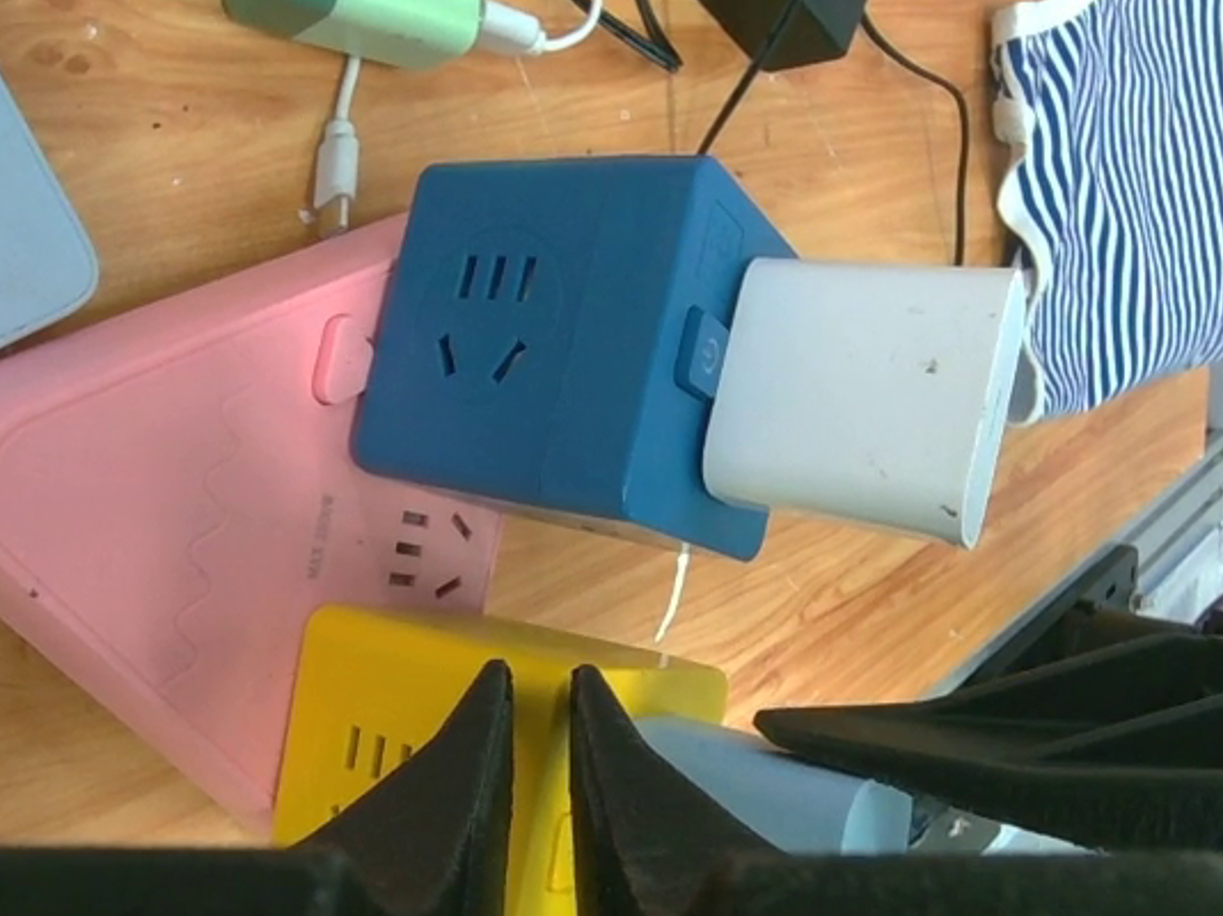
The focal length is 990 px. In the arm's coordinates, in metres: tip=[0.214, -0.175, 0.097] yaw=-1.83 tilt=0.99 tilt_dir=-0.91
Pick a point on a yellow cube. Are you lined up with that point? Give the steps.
Yellow cube: pixel (390, 662)
Where the gripper would land if it went straight down: (417, 632)
Offset right in the picture ~ -0.005 m
Offset up in the picture ~ -0.004 m
Picture right, in the arm's axes = (cos(yaw), sin(yaw)) = (cos(-1.83), sin(-1.83)) = (-0.256, -0.967)
Picture up, in the arm's axes = (-sin(yaw), cos(yaw)) = (0.967, -0.256)
Move = offset right * picture right + offset up * picture up = -0.005 * (-0.256, -0.967) + (-0.004) * (0.967, -0.256) = (-0.003, 0.006) m
New position = tip + move = (0.214, -0.175) + (-0.003, 0.006) = (0.211, -0.169) m
Length of the move = sqrt((-0.003)**2 + 0.006**2) = 0.007 m
Lined up (within 0.02 m)? 0.007 < 0.02, so yes
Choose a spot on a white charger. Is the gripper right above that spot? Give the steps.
White charger: pixel (876, 349)
Where the gripper would land if it went straight down: (417, 632)
Offset right in the picture ~ 0.048 m
Offset up in the picture ~ 0.050 m
Picture right, in the arm's axes = (cos(yaw), sin(yaw)) = (cos(-1.83), sin(-1.83)) = (-0.256, -0.967)
Picture up, in the arm's axes = (-sin(yaw), cos(yaw)) = (0.967, -0.256)
Move = offset right * picture right + offset up * picture up = 0.048 * (-0.256, -0.967) + 0.050 * (0.967, -0.256) = (0.036, -0.059) m
New position = tip + move = (0.214, -0.175) + (0.036, -0.059) = (0.250, -0.234) m
Length of the move = sqrt(0.036**2 + (-0.059)**2) = 0.069 m
Lined up (within 0.02 m)? 0.069 >= 0.02, so no
